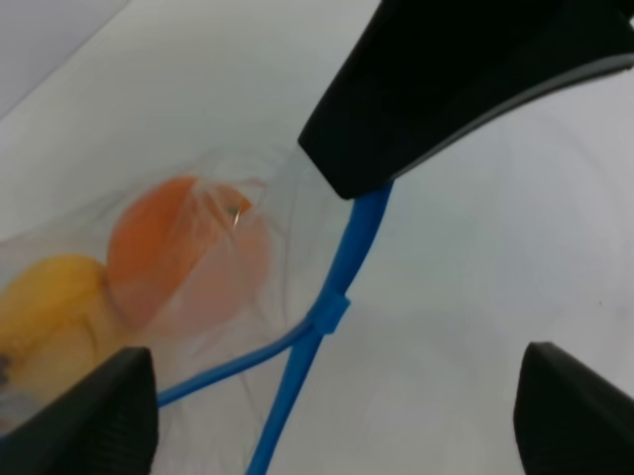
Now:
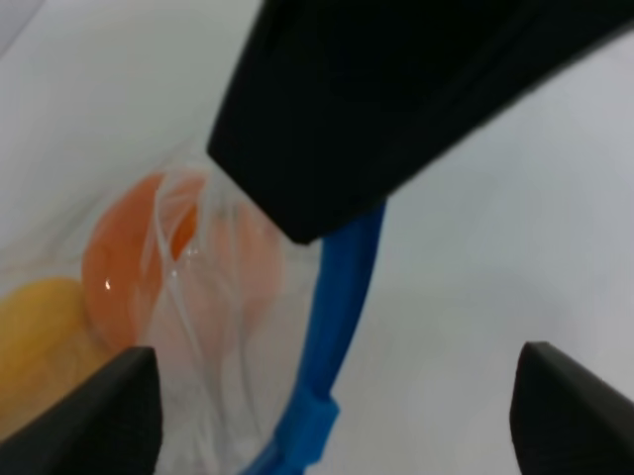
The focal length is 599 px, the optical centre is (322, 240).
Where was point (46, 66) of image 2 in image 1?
[92, 88]
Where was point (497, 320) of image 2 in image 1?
[452, 340]
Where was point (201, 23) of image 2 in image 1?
[232, 71]
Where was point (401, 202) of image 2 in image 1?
[384, 237]
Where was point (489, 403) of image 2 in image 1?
[438, 406]
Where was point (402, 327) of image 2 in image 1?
[373, 338]
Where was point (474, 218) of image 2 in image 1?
[441, 257]
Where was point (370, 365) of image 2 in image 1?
[343, 366]
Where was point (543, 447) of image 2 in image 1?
on the gripper
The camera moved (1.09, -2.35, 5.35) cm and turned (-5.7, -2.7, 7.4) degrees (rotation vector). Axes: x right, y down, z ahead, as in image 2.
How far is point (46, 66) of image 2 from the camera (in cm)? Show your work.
Match in image 1: (92, 88)
Lens distortion: small
With the camera's turn undone = (92, 88) rotated by (5.7, 2.7, -7.4) degrees = (96, 56)
Shift in x = 96 - 46 = 50 px
Pixels from centre = 96 - 322 = -226 px
Depth = (focal length * move right - pixels from centre * move ahead) / shift = (599 * 1.09 - (-226) * 5.35) / 50 = (652.91 - (-1209.1)) / 50 = 1862.01 / 50 = 37.2 cm
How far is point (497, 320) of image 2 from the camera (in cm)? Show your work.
Match in image 1: (452, 340)
Lens distortion: small
With the camera's turn undone = (452, 340) rotated by (5.7, 2.7, -7.4) degrees = (488, 261)
Shift in y = 261 - 320 = -59 px
Pixels from centre = 261 - 240 = 21 px
Depth = (focal length * move down - pixels from centre * move ahead) / shift = (599 * (-2.35) - 21 * 5.35) / (-59) = (-1407.65 - 112.35) / (-59) = -1520 / (-59) = 25.8 cm
